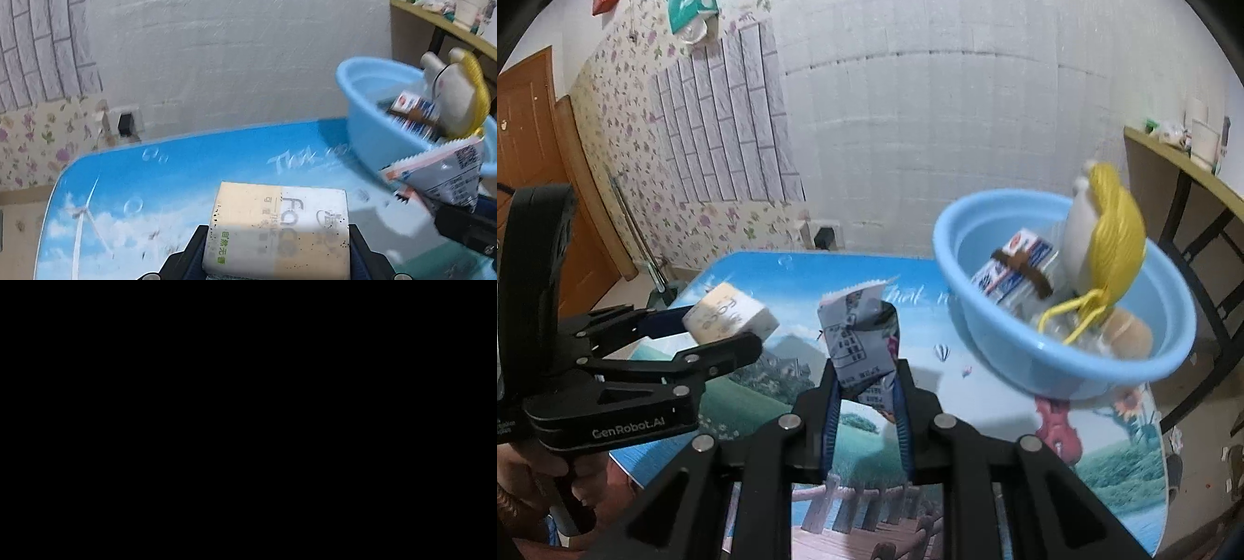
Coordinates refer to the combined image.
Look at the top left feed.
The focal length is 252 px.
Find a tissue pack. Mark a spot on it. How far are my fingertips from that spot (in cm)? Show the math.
Where the fingertips would meet: at (274, 229), depth ≈ 13.1 cm
Tissue pack: at (280, 232), depth ≈ 10.4 cm
Forward = object depth − fingertip depth = 10.4 − 13.1 = -2.7 cm
Right of the fingertips ≈ 0.3 cm
Down from the fingertips ≈ -0.6 cm
Total distance = √(forward² + right² + down²) = √((-2.7)² + 0.3² + (-0.6)²) = 2.8 cm
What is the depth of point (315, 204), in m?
0.113
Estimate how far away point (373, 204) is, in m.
0.259
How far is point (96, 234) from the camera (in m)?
0.195
